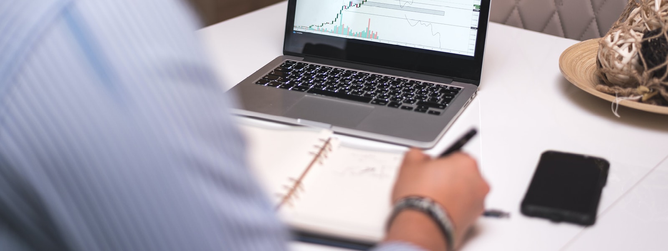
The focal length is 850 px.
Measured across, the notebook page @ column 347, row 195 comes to 139 mm.
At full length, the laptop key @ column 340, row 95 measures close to 91 mm.
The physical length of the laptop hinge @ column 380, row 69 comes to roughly 228 mm.
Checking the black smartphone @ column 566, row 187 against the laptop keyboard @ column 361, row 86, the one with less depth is the black smartphone.
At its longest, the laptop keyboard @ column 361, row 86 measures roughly 280 mm.
